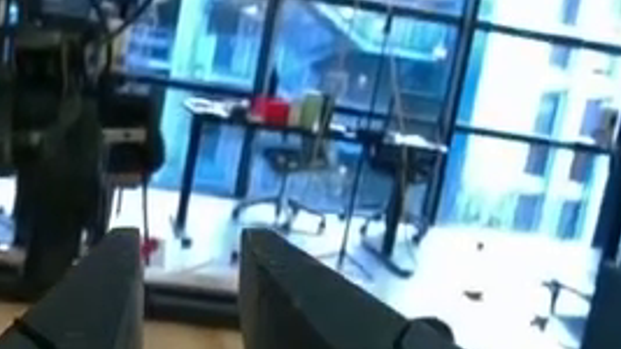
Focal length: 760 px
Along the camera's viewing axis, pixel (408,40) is 4.77 m out.
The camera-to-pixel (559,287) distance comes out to 4.36 m.
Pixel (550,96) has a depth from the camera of 5.00 m.
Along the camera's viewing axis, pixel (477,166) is 4.90 m out.
